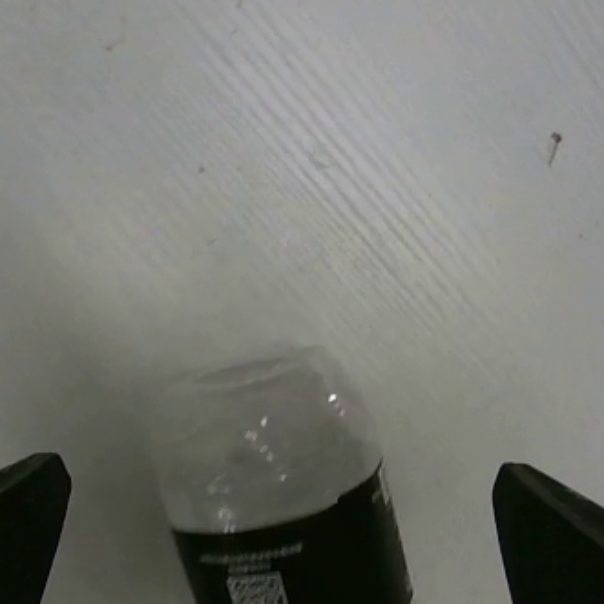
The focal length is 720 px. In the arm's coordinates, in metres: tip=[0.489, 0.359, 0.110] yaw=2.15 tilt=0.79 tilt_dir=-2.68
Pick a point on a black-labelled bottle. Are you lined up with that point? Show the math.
Black-labelled bottle: pixel (265, 442)
Spot straight below the gripper: (268, 451)
Error right in the image ≈ 0.000 m
Error up in the image ≈ 0.001 m
Image right, in the arm's axes = (cos(yaw), sin(yaw)) = (cos(2.15), sin(2.15)) = (-0.547, 0.837)
Image up, in the arm's axes = (-sin(yaw), cos(yaw)) = (-0.837, -0.547)
Move = error right · image right + error up · image up = 0.000 · (-0.547, 0.837) + 0.001 · (-0.837, -0.547) = (-0.001, -0.001) m
Target = tip + move = (0.489, 0.359) + (-0.001, -0.001) = (0.488, 0.358) m
Length of the move = √((-0.001)² + (-0.001)²) = 0.001 m
Lined up (within 0.02 m)? 0.001 < 0.02, so yes
